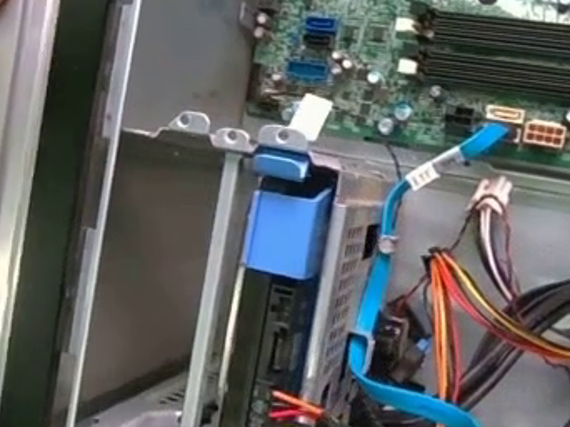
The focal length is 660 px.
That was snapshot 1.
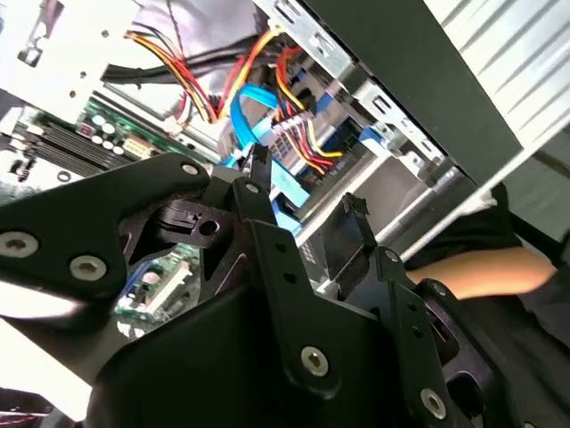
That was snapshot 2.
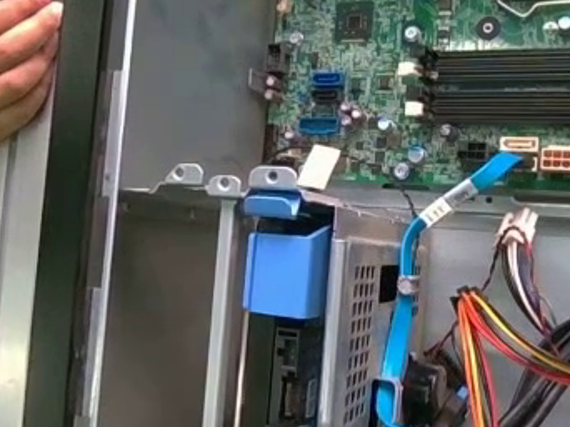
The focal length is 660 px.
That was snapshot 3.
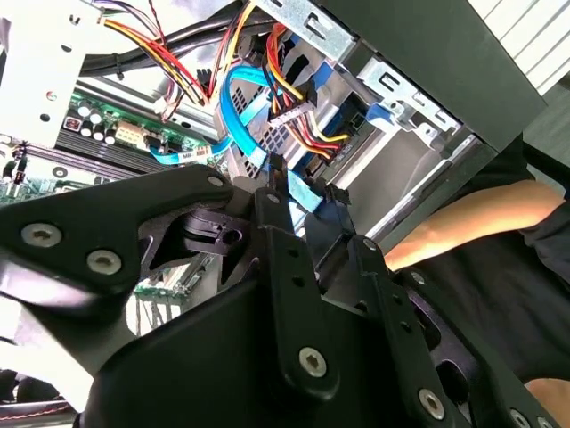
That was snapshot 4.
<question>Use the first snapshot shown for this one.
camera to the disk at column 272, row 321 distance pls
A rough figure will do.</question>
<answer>~225 mm</answer>
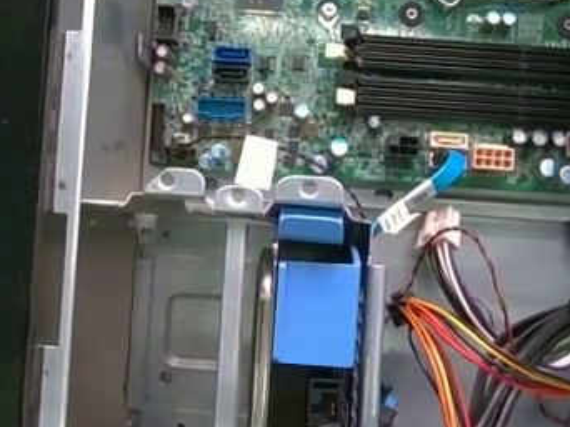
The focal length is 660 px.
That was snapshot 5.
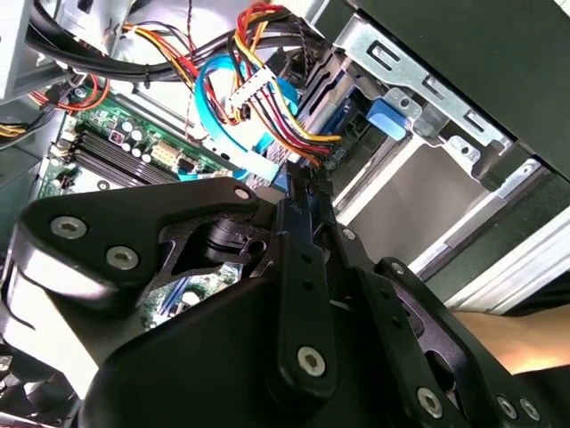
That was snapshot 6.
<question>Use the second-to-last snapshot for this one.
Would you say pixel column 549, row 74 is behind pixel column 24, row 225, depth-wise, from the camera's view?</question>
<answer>yes</answer>
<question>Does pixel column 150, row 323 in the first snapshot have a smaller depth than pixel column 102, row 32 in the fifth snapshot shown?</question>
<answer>no</answer>
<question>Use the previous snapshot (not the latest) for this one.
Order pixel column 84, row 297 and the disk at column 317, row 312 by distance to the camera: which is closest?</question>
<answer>the disk at column 317, row 312</answer>
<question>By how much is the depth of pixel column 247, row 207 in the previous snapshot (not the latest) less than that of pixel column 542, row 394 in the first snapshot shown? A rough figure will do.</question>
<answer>170 mm</answer>
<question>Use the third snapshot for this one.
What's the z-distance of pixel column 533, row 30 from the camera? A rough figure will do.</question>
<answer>~323 mm</answer>
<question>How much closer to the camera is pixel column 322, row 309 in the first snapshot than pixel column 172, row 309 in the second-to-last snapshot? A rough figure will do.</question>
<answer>102 mm</answer>
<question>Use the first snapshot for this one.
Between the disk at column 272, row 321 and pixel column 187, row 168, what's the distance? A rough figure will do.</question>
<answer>~131 mm</answer>
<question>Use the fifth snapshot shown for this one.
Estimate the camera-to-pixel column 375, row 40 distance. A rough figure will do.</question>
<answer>~307 mm</answer>
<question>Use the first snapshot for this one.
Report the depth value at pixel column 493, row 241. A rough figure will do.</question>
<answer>~318 mm</answer>
